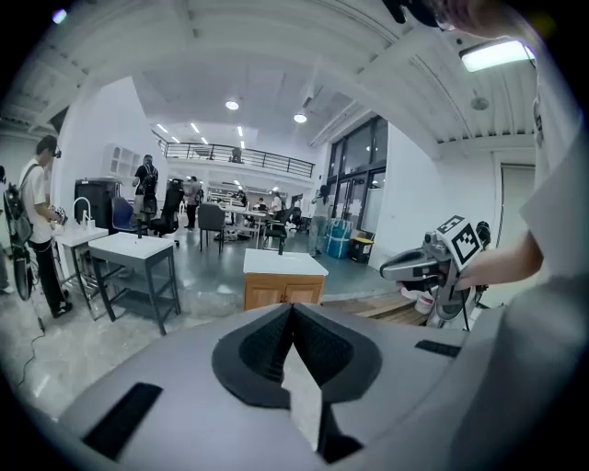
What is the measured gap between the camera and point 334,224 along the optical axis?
3.156 meters

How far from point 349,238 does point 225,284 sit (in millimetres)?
2769

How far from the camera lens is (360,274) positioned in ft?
7.740

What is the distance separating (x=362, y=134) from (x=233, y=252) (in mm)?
5681

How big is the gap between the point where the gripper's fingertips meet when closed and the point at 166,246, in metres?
1.265

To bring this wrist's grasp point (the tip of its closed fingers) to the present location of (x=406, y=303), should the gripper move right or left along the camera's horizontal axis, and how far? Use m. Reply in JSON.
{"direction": "right", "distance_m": 1.648}

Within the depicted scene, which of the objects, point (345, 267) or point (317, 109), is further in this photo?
point (317, 109)

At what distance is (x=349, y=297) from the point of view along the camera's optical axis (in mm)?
1626

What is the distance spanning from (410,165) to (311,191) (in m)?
4.805

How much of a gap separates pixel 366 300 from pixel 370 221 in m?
2.721

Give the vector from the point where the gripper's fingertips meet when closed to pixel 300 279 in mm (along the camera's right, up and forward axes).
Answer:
(61, -241, 827)

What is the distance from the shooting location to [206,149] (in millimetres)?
5119

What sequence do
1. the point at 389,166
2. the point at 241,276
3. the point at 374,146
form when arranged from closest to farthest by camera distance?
the point at 241,276
the point at 389,166
the point at 374,146

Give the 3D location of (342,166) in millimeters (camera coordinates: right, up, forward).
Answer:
(2150, 2927, 5149)

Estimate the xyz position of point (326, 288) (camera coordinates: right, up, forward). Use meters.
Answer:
(0.474, -0.685, 1.749)

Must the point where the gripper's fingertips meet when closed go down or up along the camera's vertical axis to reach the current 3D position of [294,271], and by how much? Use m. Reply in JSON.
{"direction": "down", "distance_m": 0.189}

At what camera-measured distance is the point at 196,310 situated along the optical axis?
45.85 inches

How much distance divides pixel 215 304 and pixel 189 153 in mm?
6997

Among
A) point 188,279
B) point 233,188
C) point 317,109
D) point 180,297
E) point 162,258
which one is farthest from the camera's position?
point 233,188

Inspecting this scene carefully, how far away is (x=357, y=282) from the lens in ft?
6.568

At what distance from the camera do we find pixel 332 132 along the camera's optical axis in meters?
5.145

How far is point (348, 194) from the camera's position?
4662 millimetres

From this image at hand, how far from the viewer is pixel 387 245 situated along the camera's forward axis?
2579 mm

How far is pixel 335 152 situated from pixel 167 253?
7.011 meters

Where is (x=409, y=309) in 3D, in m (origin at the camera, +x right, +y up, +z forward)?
(1.764, -1.075, 1.532)

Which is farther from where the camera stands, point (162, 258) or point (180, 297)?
point (180, 297)

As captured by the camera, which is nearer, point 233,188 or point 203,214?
point 203,214
